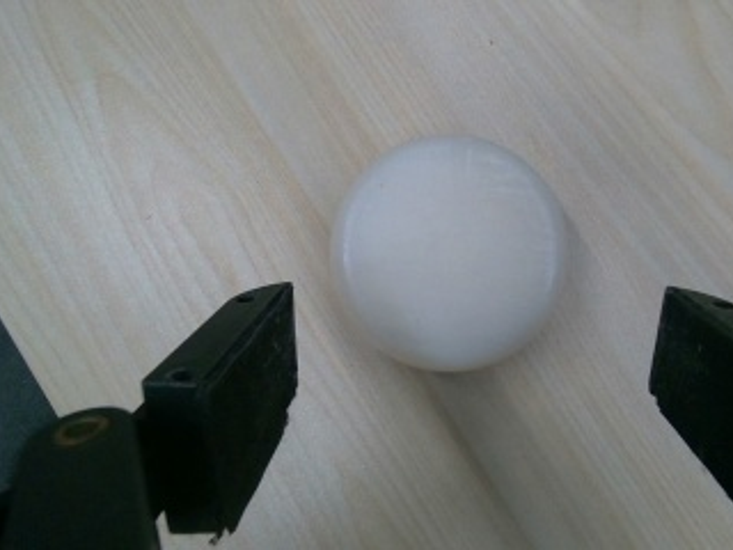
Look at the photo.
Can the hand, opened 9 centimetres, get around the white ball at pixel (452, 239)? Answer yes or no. Yes
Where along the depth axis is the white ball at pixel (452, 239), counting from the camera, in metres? I'd say 0.131 metres.
